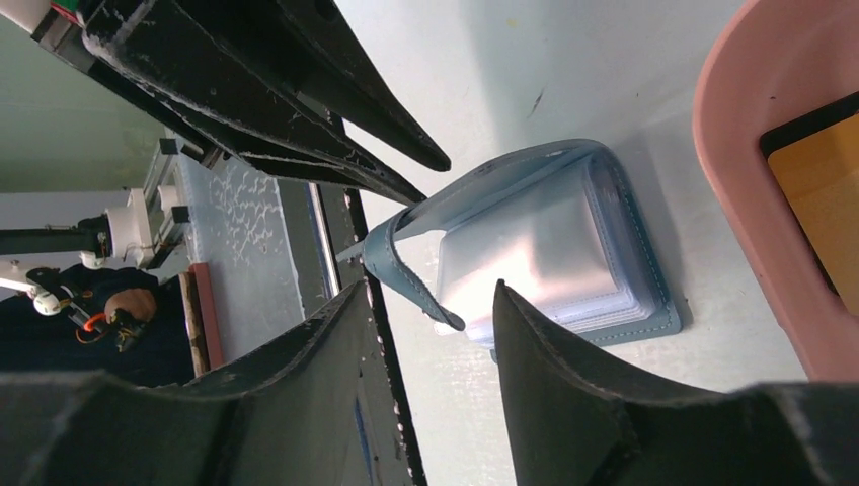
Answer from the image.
- In gripper-forward terms, how far away is the wallet at (538,217) from the tips, in inches? Reply in plain English.
- Depth-wise, along the approach, the wallet at (538,217) lies in front of the fingers by 1.9 inches.
- hmm, the wallet at (538,217)... left of my hand or right? Reply in plain English.
- In this image, the wallet at (538,217) sits on the gripper's right.
